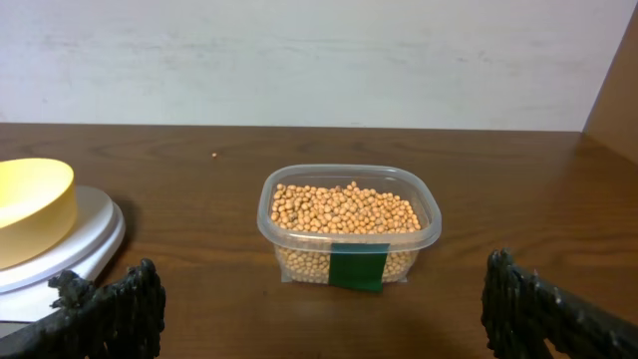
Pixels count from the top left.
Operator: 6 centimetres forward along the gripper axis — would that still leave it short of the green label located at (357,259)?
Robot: Yes.
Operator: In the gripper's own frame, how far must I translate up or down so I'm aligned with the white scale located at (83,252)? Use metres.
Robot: Down by 0.10 metres.
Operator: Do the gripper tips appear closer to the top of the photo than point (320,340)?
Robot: Yes.
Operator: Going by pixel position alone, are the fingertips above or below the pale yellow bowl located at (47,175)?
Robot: Below.
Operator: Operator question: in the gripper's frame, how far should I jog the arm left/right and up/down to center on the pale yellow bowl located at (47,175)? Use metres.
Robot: Left by 0.27 metres, down by 0.06 metres.
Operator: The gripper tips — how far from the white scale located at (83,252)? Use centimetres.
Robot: Around 28 centimetres.
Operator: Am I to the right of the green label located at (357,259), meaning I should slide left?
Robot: No.
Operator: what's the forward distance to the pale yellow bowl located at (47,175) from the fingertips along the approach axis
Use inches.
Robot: Around 8 inches.
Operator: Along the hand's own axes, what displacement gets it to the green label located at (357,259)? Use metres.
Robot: Right by 0.03 metres, down by 0.10 metres, forward by 0.14 metres.
